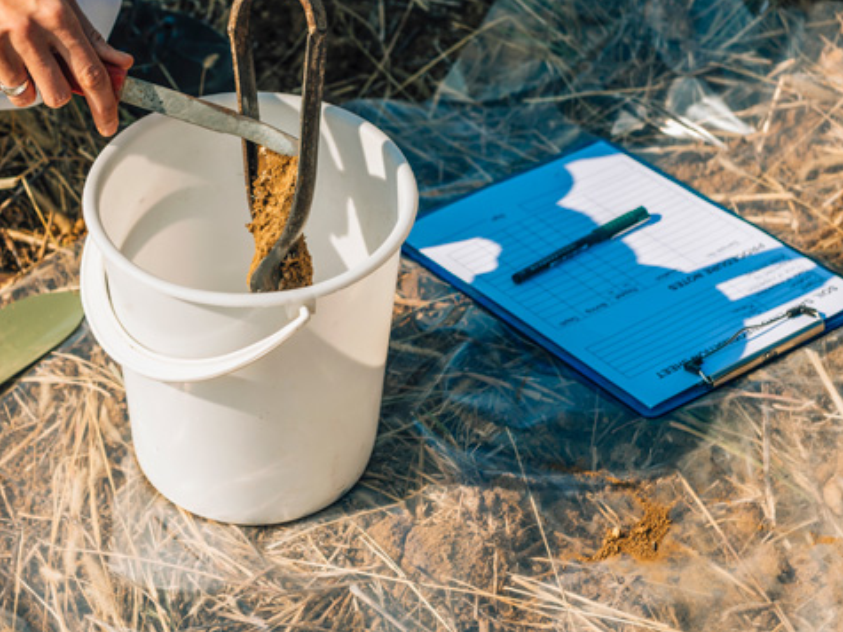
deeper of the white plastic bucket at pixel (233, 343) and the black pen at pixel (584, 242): the black pen
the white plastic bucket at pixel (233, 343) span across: 0.3 meters
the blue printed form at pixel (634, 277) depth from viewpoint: 1.7 meters
